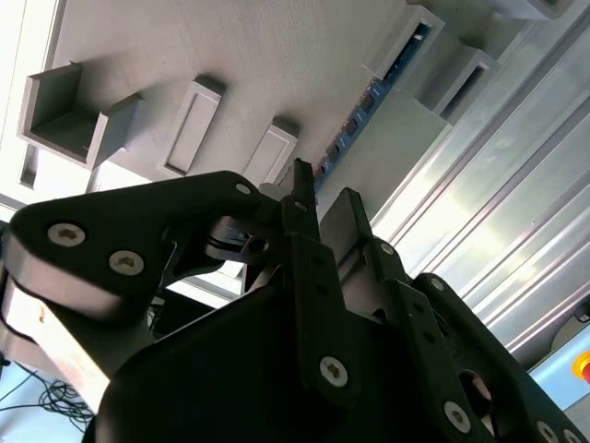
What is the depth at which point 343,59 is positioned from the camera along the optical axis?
19.3 cm

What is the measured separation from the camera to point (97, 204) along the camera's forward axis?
8.2cm

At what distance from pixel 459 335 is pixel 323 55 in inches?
5.95

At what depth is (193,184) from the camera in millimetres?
106

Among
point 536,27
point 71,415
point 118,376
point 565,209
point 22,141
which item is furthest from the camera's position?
point 71,415

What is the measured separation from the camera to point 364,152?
0.22m

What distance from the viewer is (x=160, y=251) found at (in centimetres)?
7.9

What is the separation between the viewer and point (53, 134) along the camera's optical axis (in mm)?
185

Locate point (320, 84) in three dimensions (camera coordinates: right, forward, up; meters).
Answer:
(0.014, 0.199, 0.073)

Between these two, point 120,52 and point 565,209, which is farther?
point 565,209

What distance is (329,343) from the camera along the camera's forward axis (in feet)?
0.23

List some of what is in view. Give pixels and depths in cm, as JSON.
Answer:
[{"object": "tray", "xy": [193, 127], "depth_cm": 20.3}]

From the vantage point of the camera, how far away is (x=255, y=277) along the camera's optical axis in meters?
0.11

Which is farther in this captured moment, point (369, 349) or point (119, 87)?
point (119, 87)

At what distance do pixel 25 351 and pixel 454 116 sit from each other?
0.20m

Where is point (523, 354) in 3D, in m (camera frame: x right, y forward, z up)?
(0.201, 0.317, -0.119)

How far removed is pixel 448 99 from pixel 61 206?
17.4cm

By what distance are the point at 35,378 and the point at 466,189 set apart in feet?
5.88
